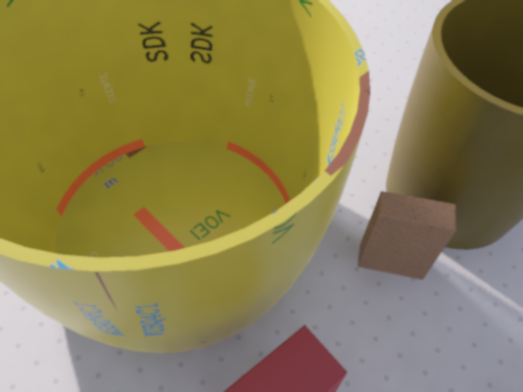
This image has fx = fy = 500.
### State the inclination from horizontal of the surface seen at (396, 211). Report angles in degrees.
1

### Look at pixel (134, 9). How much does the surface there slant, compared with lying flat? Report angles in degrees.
88

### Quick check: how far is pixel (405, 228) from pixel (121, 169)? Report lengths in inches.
7.1

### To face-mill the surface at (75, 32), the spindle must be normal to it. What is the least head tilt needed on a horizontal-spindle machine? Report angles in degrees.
4

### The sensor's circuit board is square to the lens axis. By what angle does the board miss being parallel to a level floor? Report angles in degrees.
35

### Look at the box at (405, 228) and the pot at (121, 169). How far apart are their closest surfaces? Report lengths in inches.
0.9

